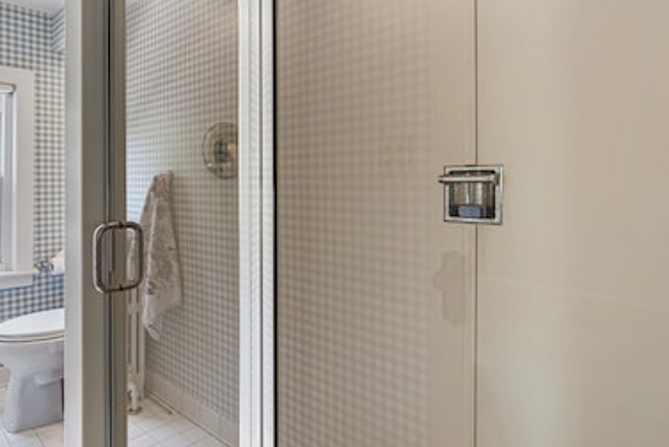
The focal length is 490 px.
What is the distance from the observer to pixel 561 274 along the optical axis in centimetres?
130

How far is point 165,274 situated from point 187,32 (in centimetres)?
61

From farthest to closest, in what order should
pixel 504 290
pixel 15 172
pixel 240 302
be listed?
pixel 15 172 > pixel 504 290 > pixel 240 302

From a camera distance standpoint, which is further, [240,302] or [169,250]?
[169,250]

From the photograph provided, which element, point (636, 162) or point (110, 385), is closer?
point (636, 162)

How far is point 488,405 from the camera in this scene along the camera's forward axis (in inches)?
56.1

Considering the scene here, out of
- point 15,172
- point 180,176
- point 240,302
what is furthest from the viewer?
point 15,172

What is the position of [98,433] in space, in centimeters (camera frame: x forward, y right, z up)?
(136, -67, -59)

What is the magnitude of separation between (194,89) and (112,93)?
1.15ft

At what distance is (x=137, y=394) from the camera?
1329mm

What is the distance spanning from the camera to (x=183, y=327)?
1189mm

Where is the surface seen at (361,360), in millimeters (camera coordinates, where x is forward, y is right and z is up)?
(1520, 64, -397)

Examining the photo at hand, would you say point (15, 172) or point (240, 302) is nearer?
point (240, 302)

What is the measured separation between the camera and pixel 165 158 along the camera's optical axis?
119 cm

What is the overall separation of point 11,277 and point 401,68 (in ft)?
8.41

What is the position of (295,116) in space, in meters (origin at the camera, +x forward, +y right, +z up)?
(1.12, -0.10, 0.25)

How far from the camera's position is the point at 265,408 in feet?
3.09

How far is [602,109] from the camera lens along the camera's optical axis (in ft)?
3.91

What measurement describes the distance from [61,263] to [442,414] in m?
2.35

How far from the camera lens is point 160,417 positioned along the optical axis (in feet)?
4.16

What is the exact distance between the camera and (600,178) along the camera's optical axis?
3.97ft

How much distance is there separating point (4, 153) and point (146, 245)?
6.77ft

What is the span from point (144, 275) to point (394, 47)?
93cm
